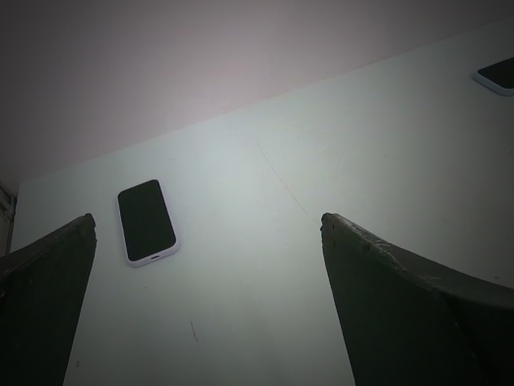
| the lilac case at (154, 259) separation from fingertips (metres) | 0.386 |
